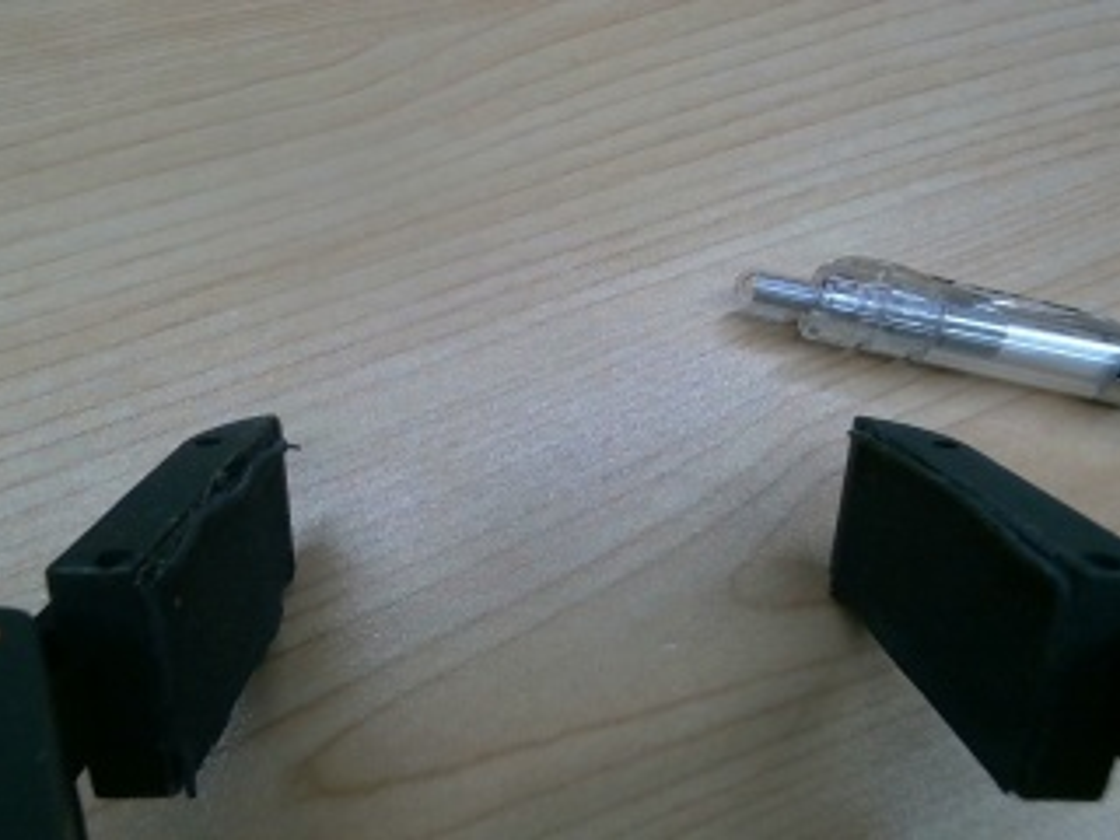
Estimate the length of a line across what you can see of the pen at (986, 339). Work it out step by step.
Physical span ≈ 1.3 cm
Endpoints: (979, 373), (997, 291)
Apparent span = √((997 - 979)² + (373 - 291)²) = 84 px
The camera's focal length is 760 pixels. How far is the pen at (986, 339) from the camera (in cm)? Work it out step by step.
Distance from the camera = focal length × physical span / apparent span = 760 × 1.3 / 84 = 11.8 cm
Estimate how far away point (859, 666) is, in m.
0.10
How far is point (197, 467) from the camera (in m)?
0.08
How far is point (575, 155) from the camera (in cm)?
14.3
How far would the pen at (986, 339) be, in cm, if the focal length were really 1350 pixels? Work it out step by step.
Distance from the camera = focal length × physical span / apparent span = 1350 × 1.3 / 84 = 20.9 cm
